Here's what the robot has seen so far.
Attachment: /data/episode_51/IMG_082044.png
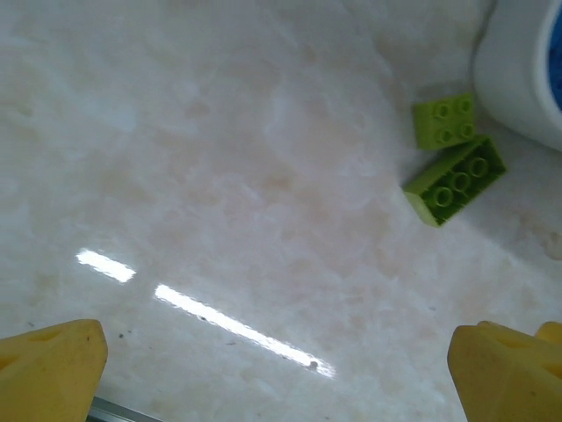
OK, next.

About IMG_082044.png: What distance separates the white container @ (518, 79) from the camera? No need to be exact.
I'd say 196mm.
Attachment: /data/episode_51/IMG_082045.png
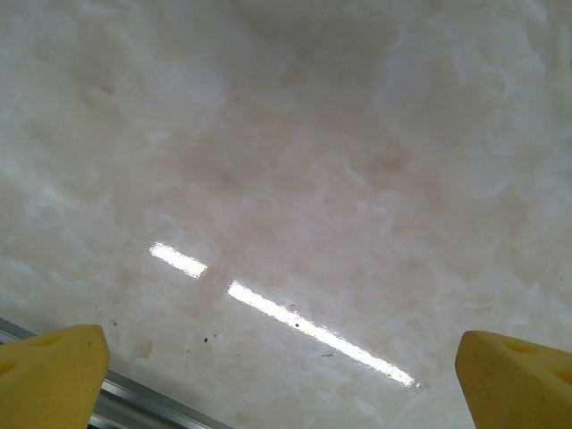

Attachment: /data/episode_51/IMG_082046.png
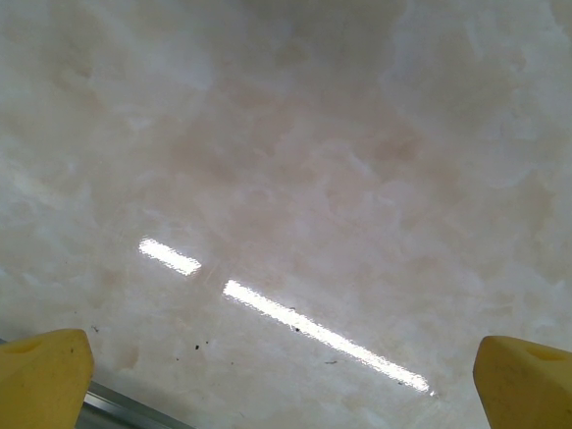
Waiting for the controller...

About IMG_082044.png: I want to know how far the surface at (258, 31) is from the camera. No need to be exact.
Looks like 212mm.
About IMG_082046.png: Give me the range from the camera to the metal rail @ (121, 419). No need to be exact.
About 223mm.
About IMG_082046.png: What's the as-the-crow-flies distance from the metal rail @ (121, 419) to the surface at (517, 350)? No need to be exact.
roughly 222mm
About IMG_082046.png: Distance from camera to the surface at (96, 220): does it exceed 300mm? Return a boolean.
false
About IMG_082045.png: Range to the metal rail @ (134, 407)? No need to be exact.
About 224mm from the camera.
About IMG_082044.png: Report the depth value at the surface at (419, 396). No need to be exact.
I'd say 294mm.
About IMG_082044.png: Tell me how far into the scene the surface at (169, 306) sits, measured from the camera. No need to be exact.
Depth: 236mm.
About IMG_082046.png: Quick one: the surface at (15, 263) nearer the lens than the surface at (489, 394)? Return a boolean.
false
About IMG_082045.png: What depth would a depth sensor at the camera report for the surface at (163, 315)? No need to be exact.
Somewhere near 209mm.
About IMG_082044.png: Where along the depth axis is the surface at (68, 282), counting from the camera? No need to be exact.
Somewhere near 220mm.
